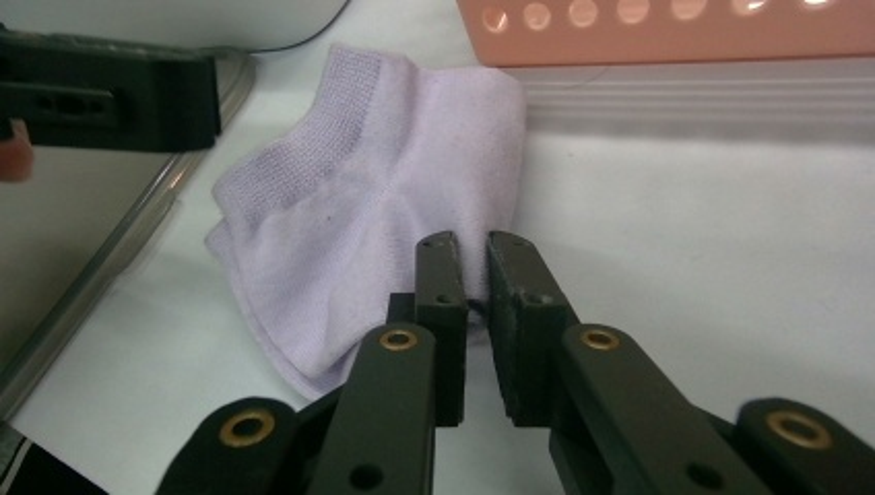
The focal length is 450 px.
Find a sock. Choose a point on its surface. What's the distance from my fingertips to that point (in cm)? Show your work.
Where the fingertips would meet: at (471, 273), depth ≈ 11.2 cm
Sock: at (391, 170), depth ≈ 11.6 cm
Ahead = object depth - fingertip depth = 11.6 - 11.2 = 0.4 cm
Right of the fingertips ≈ -2.1 cm
Down from the fingertips ≈ -2.7 cm
Distance = sqrt(ahead^2 + right^2 + down^2) = sqrt(0.4^2 + (-2.1)^2 + (-2.7)^2) = 3.4 cm
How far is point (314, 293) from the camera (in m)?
0.119
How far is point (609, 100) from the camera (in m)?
0.149
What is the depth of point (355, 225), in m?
0.116
